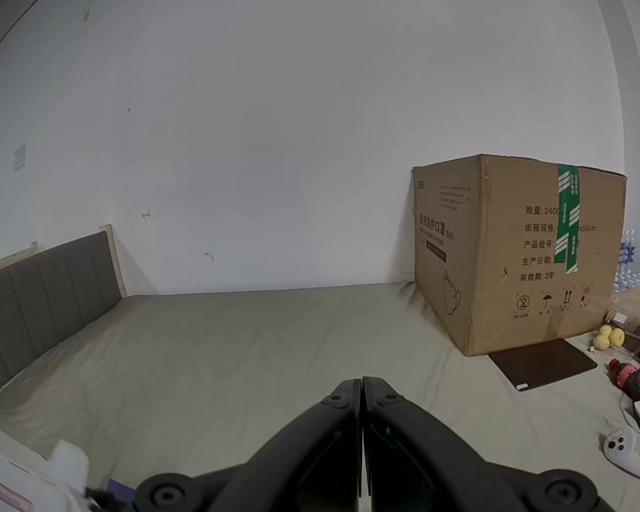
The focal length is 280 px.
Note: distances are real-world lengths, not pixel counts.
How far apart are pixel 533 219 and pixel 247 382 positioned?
782mm

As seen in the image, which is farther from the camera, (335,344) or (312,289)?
(312,289)

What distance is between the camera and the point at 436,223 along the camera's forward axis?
835 mm

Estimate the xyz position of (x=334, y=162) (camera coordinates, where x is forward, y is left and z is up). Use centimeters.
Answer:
(110.5, -5.2, 38.2)

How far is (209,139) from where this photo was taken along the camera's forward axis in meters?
1.115

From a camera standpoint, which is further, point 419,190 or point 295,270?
point 295,270

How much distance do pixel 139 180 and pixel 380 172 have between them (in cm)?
115.1

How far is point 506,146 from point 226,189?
1.267 m

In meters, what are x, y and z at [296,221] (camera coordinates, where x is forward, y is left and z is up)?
(1.178, 0.102, 0.147)

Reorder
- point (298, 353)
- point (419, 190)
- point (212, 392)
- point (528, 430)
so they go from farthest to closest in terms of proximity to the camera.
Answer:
point (419, 190)
point (298, 353)
point (212, 392)
point (528, 430)

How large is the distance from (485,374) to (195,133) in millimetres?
1382

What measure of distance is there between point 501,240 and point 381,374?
418mm

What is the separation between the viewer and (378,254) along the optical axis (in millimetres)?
1185

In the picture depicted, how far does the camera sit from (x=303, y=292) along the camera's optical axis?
3.842 ft

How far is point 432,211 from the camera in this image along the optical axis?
2.839 ft

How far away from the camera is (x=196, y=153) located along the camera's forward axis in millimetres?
1136

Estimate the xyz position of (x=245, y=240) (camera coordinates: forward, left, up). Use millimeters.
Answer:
(1215, 330, 67)

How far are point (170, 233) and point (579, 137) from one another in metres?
2.118

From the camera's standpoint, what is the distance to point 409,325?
81.3 centimetres

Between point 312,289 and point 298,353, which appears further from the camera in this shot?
point 312,289

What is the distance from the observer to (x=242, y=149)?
1.118 metres

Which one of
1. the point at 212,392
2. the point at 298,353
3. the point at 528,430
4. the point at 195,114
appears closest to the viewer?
the point at 528,430

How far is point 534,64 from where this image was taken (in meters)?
0.852
